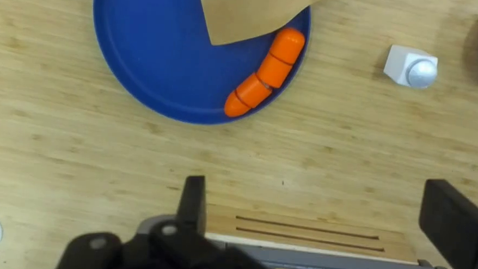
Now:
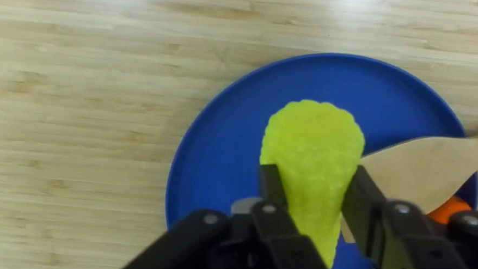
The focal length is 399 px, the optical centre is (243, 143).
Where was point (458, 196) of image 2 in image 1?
[295, 27]
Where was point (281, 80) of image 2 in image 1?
out of view
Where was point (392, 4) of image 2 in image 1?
out of view
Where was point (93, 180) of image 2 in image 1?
out of view
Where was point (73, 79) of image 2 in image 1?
out of view
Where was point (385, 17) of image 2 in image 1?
out of view
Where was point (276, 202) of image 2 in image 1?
on the gripper
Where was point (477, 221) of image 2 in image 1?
on the gripper
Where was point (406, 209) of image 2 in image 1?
on the gripper
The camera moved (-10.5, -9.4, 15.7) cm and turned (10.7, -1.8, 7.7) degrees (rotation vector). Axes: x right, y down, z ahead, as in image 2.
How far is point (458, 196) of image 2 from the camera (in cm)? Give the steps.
In image 1: (295, 27)
Lens distortion: small
Corrected for the turn = (295, 27) rotated by (-10.7, 1.8, -7.7) degrees = (295, 98)
Parallax in x = 295 - 458 = -163 px
Pixels from centre = 295 - 243 = 52 px
Depth = (focal length * move right - pixels from centre * move ahead) / parallax = (399 * (-10.5) - 52 * 15.7) / (-163) = (-4189.5 - 816.4) / (-163) = -5005.9 / (-163) = 30.7 cm
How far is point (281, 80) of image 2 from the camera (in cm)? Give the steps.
In image 1: out of view, so can't triangulate
Depth ~ 30.0 cm
